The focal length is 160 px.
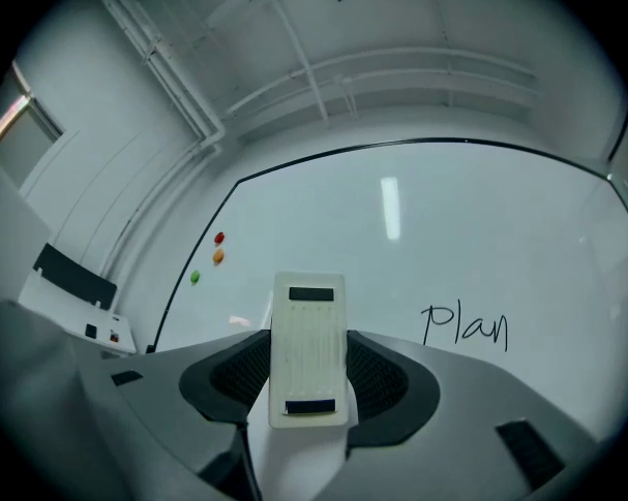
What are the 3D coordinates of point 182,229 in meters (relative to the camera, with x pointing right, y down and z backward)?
(-1.138, -0.184, -1.114)

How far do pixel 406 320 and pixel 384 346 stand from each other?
0.077 m

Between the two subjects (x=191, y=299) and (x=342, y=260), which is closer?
(x=342, y=260)

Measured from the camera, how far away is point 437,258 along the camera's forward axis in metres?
0.137

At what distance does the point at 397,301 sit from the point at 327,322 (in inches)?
3.26

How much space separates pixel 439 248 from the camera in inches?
5.54

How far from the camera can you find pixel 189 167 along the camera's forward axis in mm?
1333

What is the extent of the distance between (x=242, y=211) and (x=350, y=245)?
0.285 meters

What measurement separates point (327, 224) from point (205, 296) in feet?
0.837

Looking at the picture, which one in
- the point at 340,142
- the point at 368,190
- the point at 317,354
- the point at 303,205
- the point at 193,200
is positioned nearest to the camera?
the point at 317,354

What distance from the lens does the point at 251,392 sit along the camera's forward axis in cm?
6.2

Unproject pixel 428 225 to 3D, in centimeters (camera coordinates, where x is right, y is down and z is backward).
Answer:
(13.4, -2.9, -15.8)

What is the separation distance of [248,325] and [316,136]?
155.4 centimetres

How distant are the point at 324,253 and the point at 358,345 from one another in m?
0.130

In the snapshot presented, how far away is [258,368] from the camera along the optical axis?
70 millimetres

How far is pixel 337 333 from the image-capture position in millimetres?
91

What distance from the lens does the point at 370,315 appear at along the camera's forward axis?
0.450 feet

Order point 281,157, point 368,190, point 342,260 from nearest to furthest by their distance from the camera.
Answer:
point 342,260
point 368,190
point 281,157

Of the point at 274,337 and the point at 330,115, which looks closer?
the point at 274,337

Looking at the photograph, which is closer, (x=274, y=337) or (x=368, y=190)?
(x=274, y=337)

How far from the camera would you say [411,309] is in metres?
0.125

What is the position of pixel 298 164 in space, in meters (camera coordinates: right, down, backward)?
(-0.038, -0.214, -0.360)

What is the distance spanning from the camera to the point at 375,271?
6.23 inches
